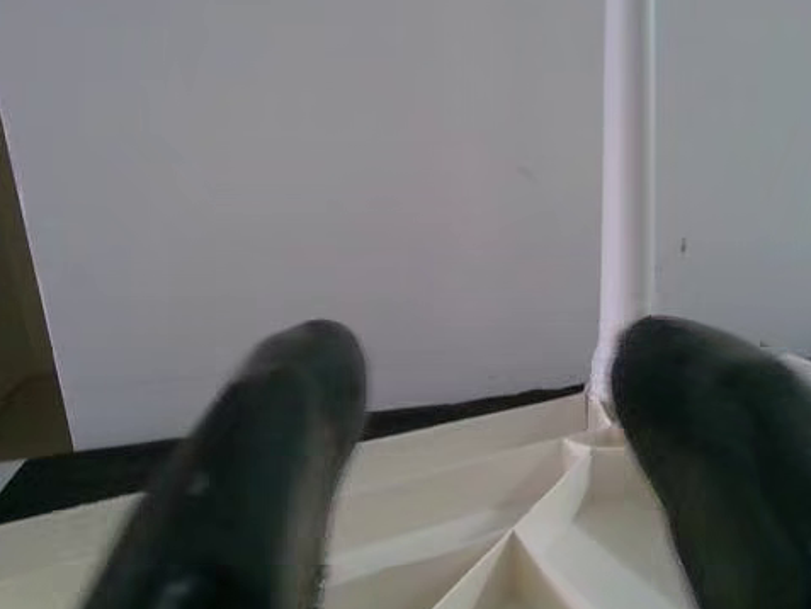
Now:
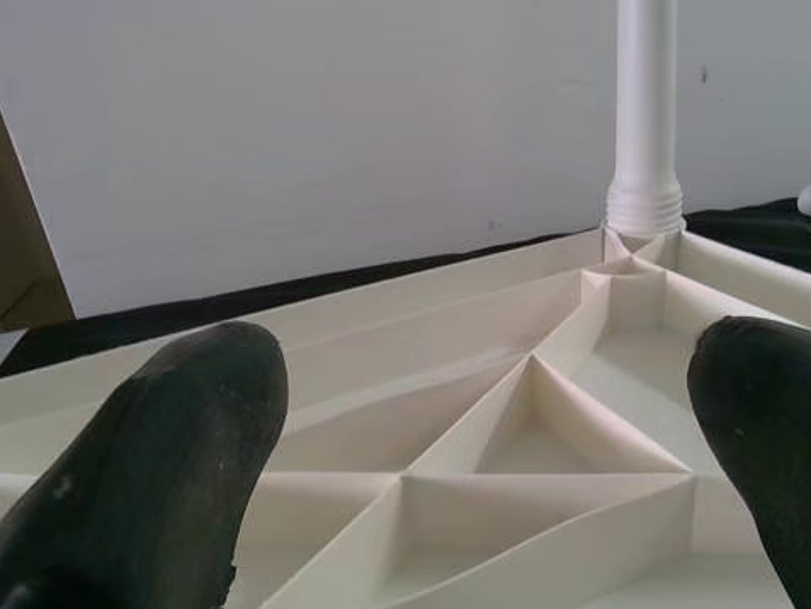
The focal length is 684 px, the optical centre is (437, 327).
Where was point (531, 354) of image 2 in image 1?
[512, 531]
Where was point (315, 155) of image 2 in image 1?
[319, 308]
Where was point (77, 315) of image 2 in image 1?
[76, 446]
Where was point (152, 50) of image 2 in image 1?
[178, 210]
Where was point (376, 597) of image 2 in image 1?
out of view
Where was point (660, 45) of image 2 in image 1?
[640, 236]
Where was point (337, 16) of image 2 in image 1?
[349, 186]
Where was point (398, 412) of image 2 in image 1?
[383, 584]
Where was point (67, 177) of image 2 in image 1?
[85, 319]
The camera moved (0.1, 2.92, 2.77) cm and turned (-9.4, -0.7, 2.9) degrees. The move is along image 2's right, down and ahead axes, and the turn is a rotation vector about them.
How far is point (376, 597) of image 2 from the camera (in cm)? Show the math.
In image 1: out of view, so can't triangulate
Depth ≈ 22.1 cm
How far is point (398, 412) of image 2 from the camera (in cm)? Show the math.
In image 1: (383, 584)
Lens distortion: small
Without the rotation = (383, 584) rotated by (9.4, 0.7, -2.9) degrees = (403, 464)
Disparity in y = 464 - 412 = 52 px
Pixels from centre = 464 - 327 = 137 px
Depth = (focal length × move down - pixels from centre × move ahead) / disparity = (684 × 2.92 - 137 × 2.77) / 52 = (1997.28 - 379.49) / 52 = 1617.79 / 52 = 31.1 cm
